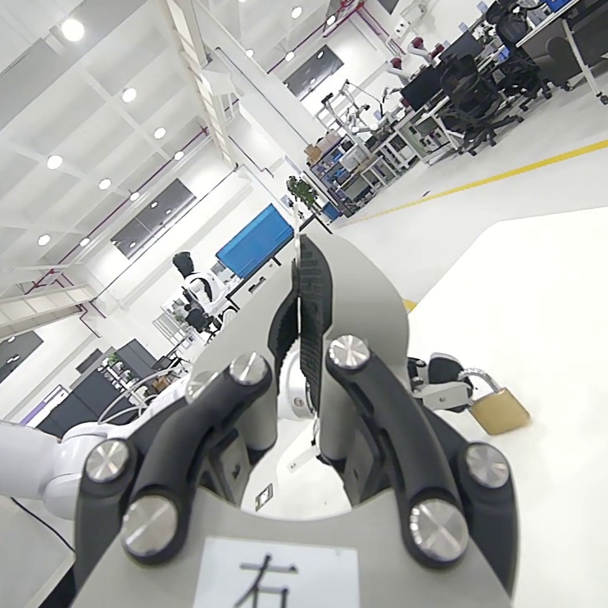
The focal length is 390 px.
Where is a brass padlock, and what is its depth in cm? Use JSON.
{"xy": [497, 410], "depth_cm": 36.2}
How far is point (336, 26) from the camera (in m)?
6.965
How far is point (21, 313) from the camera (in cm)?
664.9
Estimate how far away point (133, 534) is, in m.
0.065
